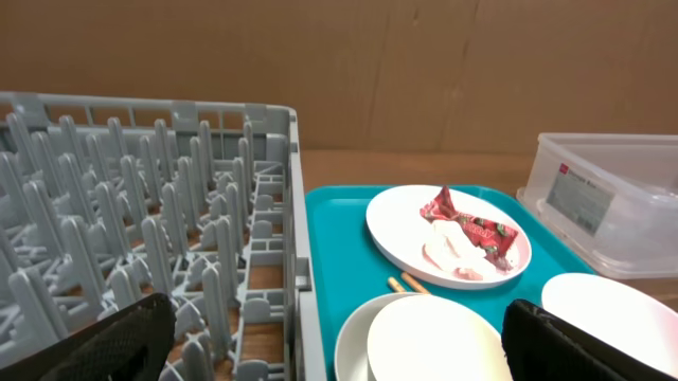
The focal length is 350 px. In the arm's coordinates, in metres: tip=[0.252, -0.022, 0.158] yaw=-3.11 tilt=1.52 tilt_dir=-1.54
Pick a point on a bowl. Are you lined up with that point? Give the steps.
Bowl: pixel (425, 339)
Spot straight below the gripper: below the image
Error right in the image: about 0.055 m
Error up in the image: about 0.057 m
Image right, in the arm's axes = (cos(yaw), sin(yaw)) = (cos(-3.11), sin(-3.11)) = (-1.000, -0.032)
Image up, in the arm's axes = (-sin(yaw), cos(yaw)) = (0.032, -1.000)
Move = error right * image right + error up * image up = 0.055 * (-1.000, -0.032) + 0.057 * (0.032, -1.000) = (-0.053, -0.059) m
Target = tip + move = (0.252, -0.022) + (-0.053, -0.059) = (0.199, -0.081) m
Distance to move = sqrt((-0.053)^2 + (-0.059)^2) = 0.079 m
Lined up (within 0.02 m)? 0.079 >= 0.02, so no
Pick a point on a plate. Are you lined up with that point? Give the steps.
Plate: pixel (398, 220)
Spot straight below the gripper: below the image
Error right in the image: about 0.086 m
Error up in the image: about 0.282 m
Image right, in the arm's axes = (cos(yaw), sin(yaw)) = (cos(-3.11), sin(-3.11)) = (-1.000, -0.032)
Image up, in the arm's axes = (-sin(yaw), cos(yaw)) = (0.032, -1.000)
Move = error right * image right + error up * image up = 0.086 * (-1.000, -0.032) + 0.282 * (0.032, -1.000) = (-0.077, -0.285) m
Target = tip + move = (0.252, -0.022) + (-0.077, -0.285) = (0.175, -0.307) m
Distance to move = sqrt((-0.077)^2 + (-0.285)^2) = 0.295 m
Lined up (within 0.02 m)? 0.295 >= 0.02, so no
